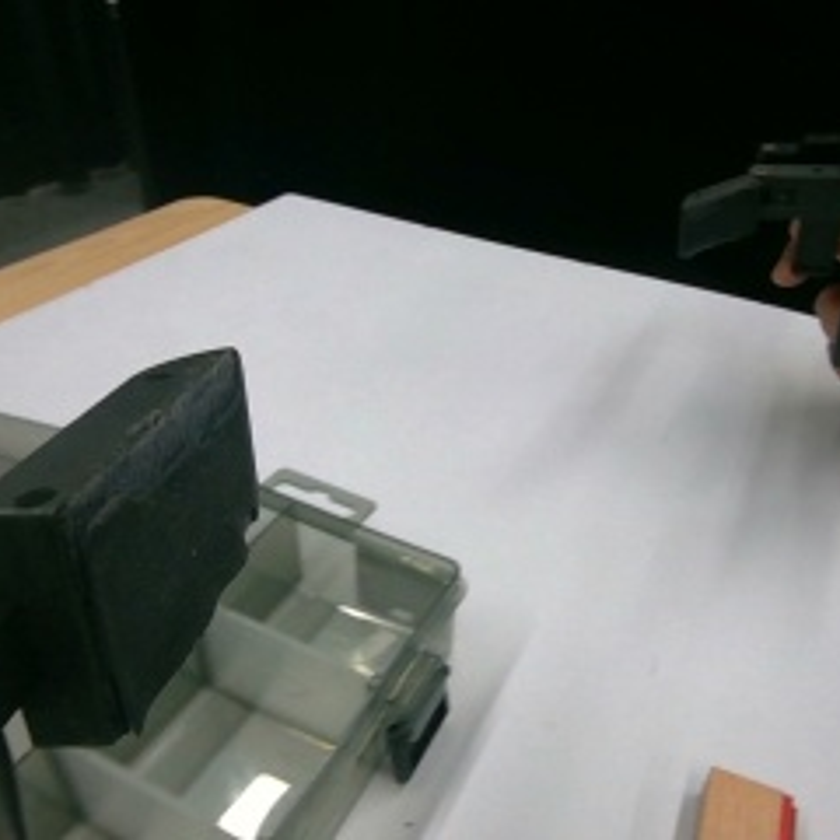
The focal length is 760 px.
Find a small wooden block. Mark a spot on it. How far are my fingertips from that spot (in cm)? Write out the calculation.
Where the fingertips would meet: pixel (582, 433), depth ~ 11.2 cm
Small wooden block: pixel (733, 806), depth ~ 20.9 cm
Ahead = object depth - fingertip depth = 20.9 - 11.2 = 9.7 cm
Right of the fingertips ~ 5.1 cm
Down from the fingertips ~ 10.5 cm
Straight-line distance = sqrt(ahead**2 + right**2 + down**2) = sqrt(9.7**2 + 5.1**2 + 10.5**2) = 15.2 cm
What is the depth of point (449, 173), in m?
1.028
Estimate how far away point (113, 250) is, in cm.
52.8
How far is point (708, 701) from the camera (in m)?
0.254
